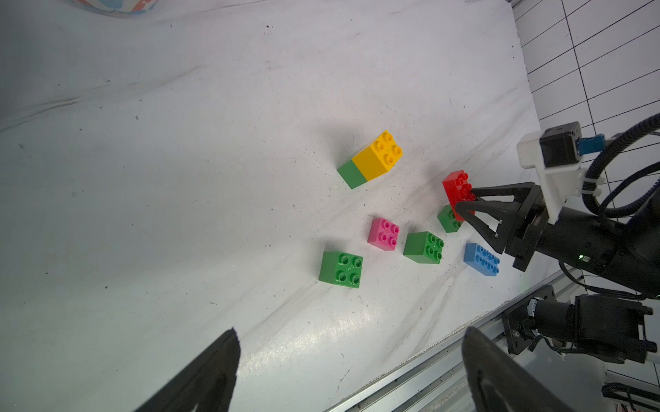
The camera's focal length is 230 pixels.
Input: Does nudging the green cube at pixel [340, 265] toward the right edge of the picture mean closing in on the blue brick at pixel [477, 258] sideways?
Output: yes
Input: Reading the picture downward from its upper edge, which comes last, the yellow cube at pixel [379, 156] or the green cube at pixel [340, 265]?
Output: the green cube
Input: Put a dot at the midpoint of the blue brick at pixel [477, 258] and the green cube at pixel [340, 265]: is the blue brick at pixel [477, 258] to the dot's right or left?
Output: right
